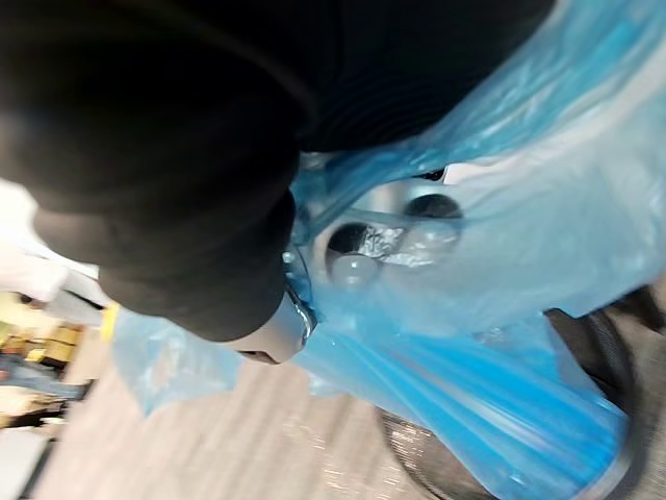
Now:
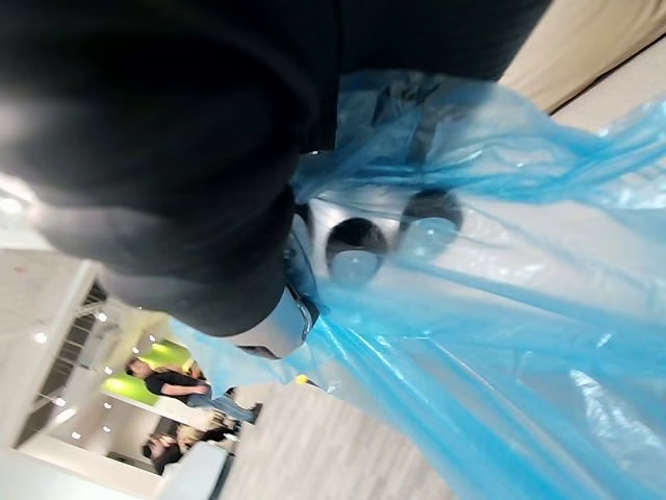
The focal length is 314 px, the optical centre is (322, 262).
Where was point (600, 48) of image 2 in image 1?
out of view
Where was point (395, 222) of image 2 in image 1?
moved
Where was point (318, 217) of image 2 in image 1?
moved
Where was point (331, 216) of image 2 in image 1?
moved
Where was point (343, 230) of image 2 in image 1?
moved
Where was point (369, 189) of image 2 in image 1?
moved
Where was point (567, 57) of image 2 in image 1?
out of view
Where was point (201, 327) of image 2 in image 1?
on the gripper
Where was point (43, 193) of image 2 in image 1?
on the gripper
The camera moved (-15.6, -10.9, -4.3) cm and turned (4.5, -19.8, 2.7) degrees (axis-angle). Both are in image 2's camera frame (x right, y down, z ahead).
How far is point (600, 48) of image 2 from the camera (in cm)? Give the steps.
Same point in image 1: out of view, so can't triangulate
Estimated depth ≈ 47.1 cm
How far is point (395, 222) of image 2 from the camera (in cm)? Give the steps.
Same point in image 1: it moved, so can't triangulate
Estimated depth ≈ 11.2 cm
